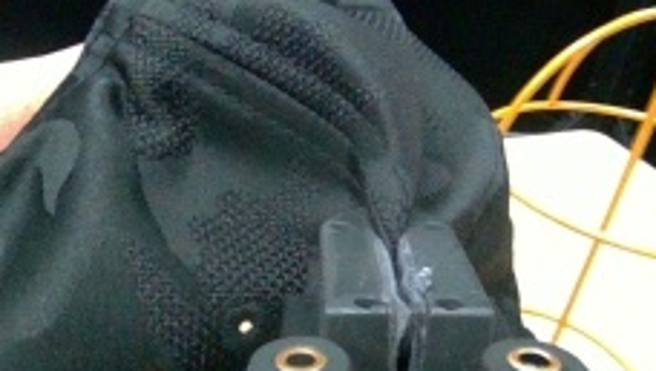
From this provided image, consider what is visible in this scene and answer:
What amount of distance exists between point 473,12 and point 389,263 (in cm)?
140.9

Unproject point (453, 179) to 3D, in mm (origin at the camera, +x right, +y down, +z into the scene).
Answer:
(31, -1, 155)

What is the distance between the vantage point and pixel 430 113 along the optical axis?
16.4 cm

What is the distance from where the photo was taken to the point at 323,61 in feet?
0.433

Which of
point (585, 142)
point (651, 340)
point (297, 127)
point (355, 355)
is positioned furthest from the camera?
point (585, 142)

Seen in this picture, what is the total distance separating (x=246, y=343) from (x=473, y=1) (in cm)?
140.3

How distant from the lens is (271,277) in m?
0.113

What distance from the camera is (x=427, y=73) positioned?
0.171 m

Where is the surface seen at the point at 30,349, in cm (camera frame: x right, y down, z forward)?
(-4.5, 2.5, 9.1)

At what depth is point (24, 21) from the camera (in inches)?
39.85

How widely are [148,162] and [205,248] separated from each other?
1.41 inches

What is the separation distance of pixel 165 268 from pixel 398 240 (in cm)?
4.1

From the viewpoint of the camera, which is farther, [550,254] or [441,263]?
[550,254]

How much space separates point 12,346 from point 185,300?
27 mm

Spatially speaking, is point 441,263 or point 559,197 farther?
point 559,197

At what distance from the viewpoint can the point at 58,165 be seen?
126 millimetres

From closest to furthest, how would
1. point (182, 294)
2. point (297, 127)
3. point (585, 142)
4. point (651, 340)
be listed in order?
point (182, 294)
point (297, 127)
point (651, 340)
point (585, 142)

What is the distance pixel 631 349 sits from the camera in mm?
459

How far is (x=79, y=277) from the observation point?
9.8 centimetres

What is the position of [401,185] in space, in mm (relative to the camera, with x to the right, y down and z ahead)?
(15, 0, 130)

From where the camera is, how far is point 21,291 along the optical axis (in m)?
0.102

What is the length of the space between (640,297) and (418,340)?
1.637 feet

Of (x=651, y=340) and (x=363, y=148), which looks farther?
(x=651, y=340)
